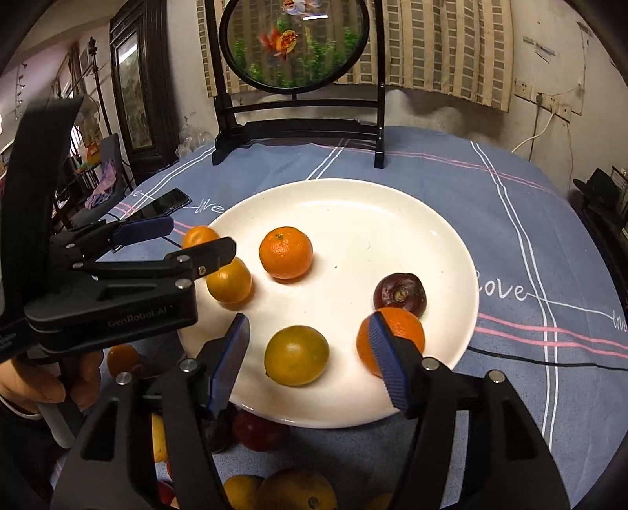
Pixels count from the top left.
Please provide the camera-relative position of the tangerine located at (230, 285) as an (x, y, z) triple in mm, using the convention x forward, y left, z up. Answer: (180, 63, -23)
